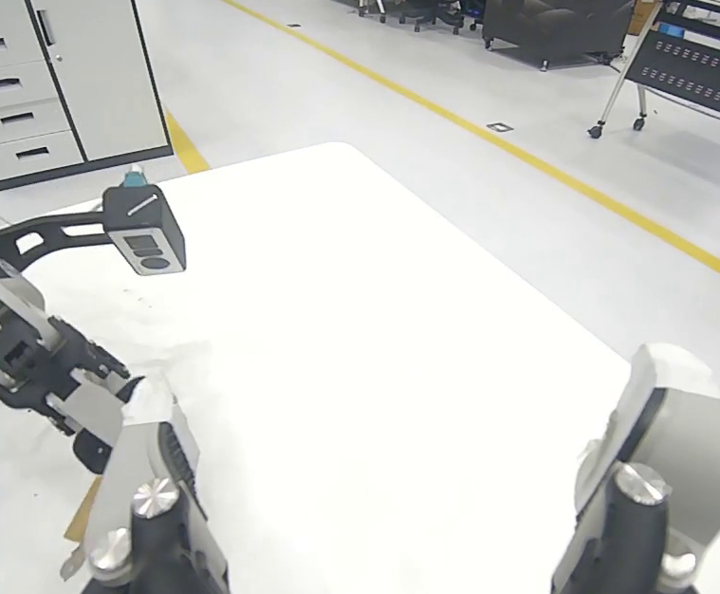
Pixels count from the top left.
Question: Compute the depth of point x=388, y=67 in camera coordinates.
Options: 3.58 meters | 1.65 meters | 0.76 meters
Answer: 3.58 meters

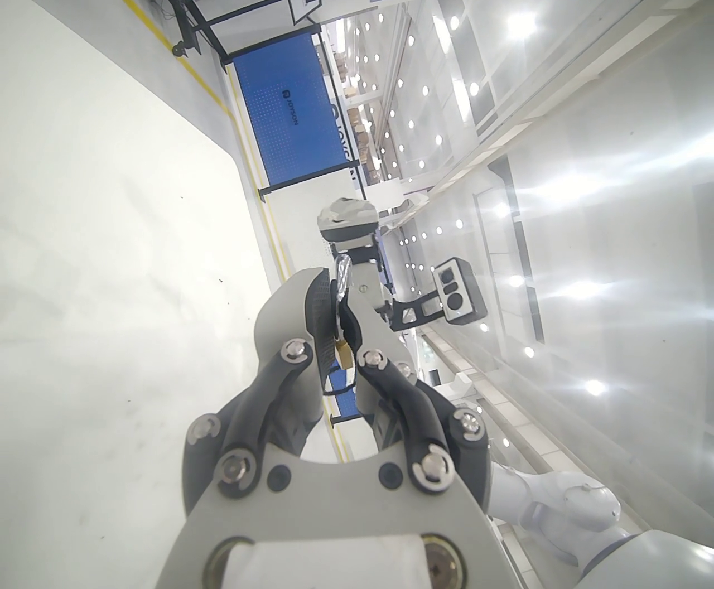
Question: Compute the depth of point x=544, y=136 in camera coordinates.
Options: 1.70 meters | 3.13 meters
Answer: 3.13 meters

